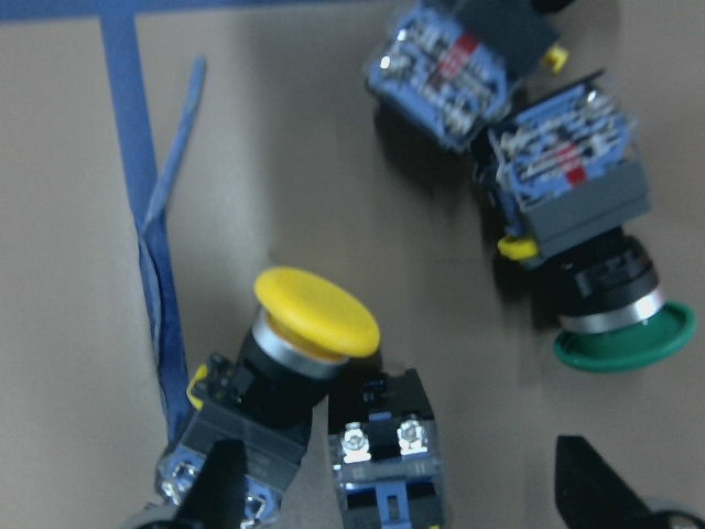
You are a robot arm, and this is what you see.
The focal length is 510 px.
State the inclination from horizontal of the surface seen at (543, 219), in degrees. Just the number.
3
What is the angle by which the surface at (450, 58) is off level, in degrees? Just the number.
4
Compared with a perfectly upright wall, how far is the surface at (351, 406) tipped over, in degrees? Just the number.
0
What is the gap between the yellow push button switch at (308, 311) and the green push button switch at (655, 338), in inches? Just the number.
2.2
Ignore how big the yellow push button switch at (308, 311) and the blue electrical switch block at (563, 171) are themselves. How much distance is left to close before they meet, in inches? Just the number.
1.6
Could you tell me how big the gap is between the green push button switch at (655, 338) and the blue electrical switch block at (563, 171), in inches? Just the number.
1.0
